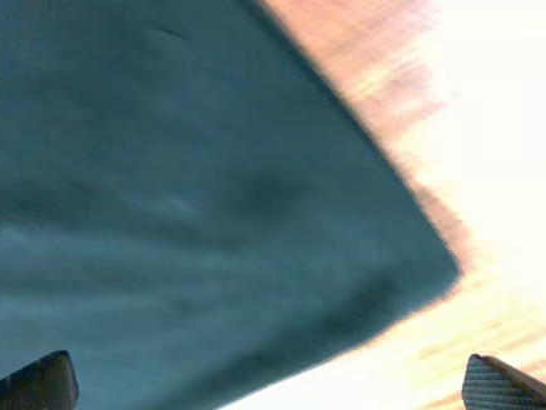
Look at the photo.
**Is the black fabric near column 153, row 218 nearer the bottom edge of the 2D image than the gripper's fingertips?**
No.

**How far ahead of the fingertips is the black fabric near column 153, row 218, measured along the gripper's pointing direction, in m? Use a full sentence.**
Projected onto the approach axis, the distance from the fingertips to the black fabric near column 153, row 218 comes to 0.053 meters.

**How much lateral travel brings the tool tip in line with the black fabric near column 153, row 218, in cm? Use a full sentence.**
In the left-right direction, the black fabric near column 153, row 218 is displaced from the claw by 4.2 centimeters to the left.

